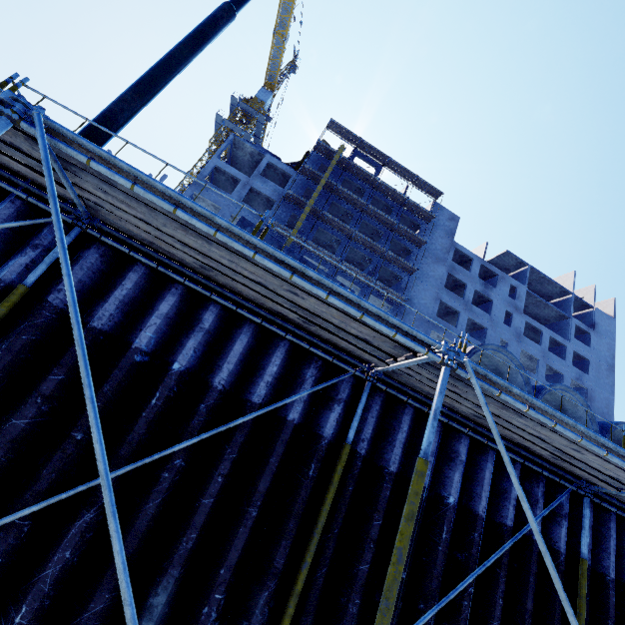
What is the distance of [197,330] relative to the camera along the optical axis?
3896mm

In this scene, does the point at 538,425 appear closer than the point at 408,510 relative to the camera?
No

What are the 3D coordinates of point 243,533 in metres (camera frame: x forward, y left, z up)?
(3.44, 0.75, -2.39)

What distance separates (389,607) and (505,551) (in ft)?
10.7

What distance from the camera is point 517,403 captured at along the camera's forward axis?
3.05 meters

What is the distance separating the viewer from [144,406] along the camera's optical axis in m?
3.52

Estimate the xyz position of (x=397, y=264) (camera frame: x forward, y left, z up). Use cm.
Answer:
(3491, -933, 527)

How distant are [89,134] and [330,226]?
3035 cm

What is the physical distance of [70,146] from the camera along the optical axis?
2.42 meters

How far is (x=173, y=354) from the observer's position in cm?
380

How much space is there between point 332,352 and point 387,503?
6.69ft

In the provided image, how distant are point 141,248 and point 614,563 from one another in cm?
816

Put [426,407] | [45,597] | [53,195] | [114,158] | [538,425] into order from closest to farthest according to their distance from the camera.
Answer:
[53,195] → [114,158] → [45,597] → [538,425] → [426,407]

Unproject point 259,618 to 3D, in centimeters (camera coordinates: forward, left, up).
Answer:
(327, 55, -315)

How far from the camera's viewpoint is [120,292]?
3.75 meters

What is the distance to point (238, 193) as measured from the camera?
31981 millimetres

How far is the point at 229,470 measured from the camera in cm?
358

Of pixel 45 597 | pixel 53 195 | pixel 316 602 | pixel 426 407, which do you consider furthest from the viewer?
pixel 426 407

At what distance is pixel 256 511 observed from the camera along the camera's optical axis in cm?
354

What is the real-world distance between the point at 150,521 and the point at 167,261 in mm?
2825

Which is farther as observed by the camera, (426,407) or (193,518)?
(426,407)

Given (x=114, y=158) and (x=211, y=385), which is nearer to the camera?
(x=114, y=158)

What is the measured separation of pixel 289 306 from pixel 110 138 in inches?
171
